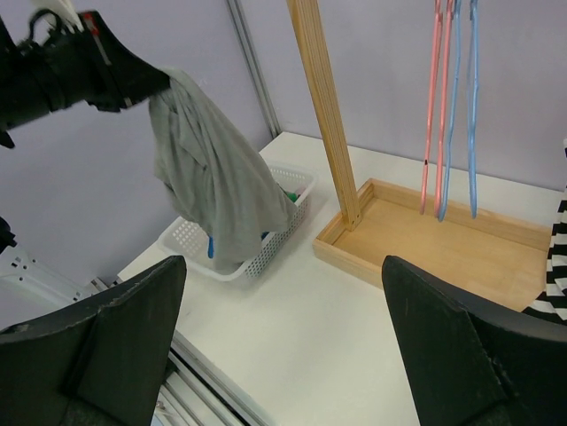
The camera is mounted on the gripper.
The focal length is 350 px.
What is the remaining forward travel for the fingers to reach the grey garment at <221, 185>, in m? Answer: 0.300
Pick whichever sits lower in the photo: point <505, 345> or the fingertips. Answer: point <505, 345>
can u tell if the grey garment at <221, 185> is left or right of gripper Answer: left
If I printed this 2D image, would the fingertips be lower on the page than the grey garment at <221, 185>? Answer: yes
